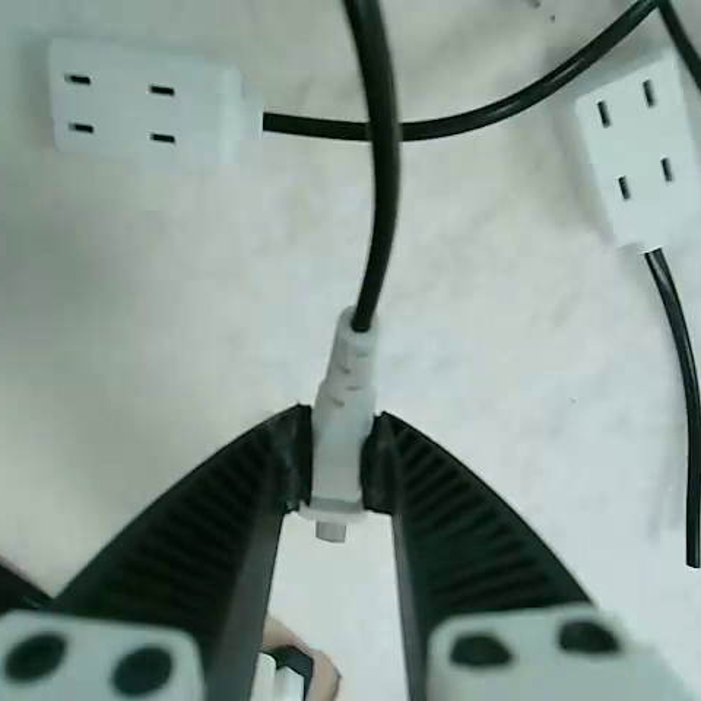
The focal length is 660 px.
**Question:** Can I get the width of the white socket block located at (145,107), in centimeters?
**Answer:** 3.1 cm.

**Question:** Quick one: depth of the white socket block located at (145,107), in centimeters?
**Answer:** 18.9 cm.

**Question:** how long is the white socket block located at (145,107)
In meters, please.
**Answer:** 0.059 m.

